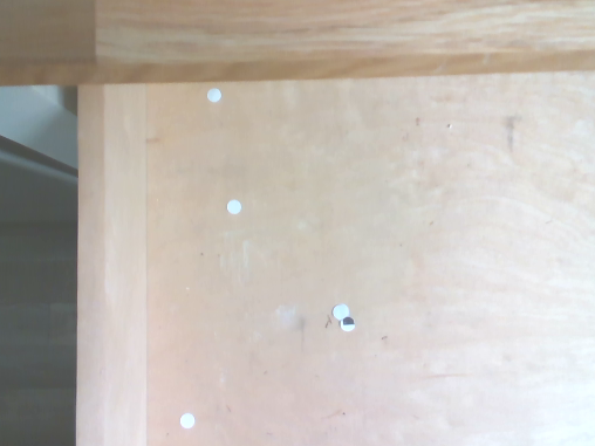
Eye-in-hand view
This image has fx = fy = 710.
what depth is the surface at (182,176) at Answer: About 39.7 cm from the camera.
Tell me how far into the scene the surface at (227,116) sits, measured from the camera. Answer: Roughly 39.9 cm from the viewpoint.
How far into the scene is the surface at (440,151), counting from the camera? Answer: It's about 40.1 cm away.
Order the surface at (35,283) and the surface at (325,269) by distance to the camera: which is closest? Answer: The surface at (325,269), it seems.
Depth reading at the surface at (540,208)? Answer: It's roughly 40.1 cm from the lens.
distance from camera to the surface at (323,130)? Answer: Somewhere near 40.0 cm.
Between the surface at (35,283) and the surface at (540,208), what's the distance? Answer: About 97.4 cm.
